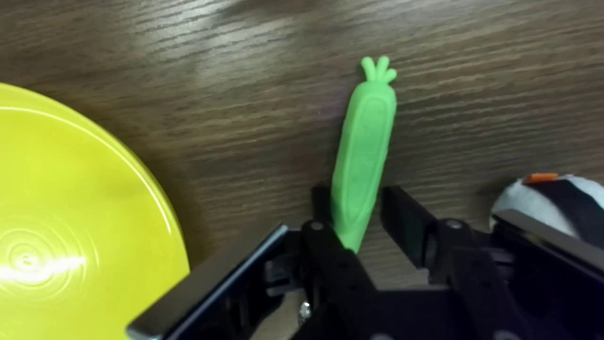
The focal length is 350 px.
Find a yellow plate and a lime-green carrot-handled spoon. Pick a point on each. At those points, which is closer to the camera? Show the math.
Yellow plate: pixel (93, 254), depth ~ 18.8 cm
Lime-green carrot-handled spoon: pixel (372, 105), depth ~ 14.8 cm
Depths: 14.8 < 18.8
Closer to the camera: lime-green carrot-handled spoon
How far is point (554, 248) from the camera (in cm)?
10.3
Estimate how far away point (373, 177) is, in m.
0.157
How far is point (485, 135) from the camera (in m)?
0.159
